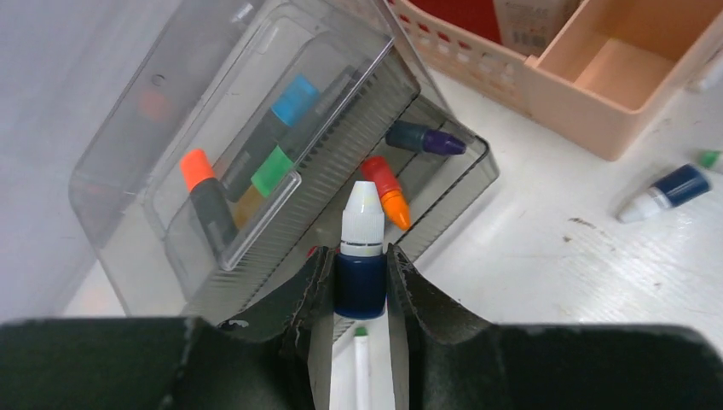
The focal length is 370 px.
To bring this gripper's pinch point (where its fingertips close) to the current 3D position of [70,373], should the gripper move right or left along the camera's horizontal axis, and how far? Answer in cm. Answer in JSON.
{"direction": "left", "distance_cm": 2.4}

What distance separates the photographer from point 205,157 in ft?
0.985

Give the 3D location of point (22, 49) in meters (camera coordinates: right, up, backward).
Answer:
(-0.324, 0.151, -0.344)

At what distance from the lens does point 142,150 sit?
1.025ft

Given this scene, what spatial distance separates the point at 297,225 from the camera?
247 millimetres

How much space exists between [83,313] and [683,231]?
2.175 ft

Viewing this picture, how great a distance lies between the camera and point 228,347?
0.042 m

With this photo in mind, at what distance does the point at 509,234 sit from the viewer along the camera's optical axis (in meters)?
0.296

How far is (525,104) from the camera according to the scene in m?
0.282

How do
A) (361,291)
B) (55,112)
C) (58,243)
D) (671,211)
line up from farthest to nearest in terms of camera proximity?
1. (58,243)
2. (55,112)
3. (671,211)
4. (361,291)

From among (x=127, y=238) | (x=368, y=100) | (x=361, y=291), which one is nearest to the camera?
(x=361, y=291)

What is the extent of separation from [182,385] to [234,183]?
25.5 cm

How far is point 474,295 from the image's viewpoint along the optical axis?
0.300 metres

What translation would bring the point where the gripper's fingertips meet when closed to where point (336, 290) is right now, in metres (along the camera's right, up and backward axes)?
(-0.010, -0.011, 0.013)

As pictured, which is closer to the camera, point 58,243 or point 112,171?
point 112,171

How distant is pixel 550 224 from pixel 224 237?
244mm

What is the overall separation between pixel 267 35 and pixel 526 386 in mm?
331

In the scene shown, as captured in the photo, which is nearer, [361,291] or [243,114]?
[361,291]

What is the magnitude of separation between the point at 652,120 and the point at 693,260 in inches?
3.95

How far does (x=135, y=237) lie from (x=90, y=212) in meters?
0.037

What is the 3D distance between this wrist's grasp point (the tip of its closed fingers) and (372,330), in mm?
209

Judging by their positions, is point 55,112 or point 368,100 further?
point 55,112

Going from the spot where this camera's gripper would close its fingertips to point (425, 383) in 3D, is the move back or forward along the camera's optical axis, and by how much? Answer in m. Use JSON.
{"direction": "back", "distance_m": 0.092}

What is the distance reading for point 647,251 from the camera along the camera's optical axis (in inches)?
9.89

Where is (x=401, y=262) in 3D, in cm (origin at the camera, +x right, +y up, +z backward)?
(1.1, -1.7, -12.1)

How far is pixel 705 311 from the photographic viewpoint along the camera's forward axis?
23.2 cm

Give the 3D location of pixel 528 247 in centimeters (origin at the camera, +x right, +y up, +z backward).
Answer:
(12.6, -2.9, -28.8)
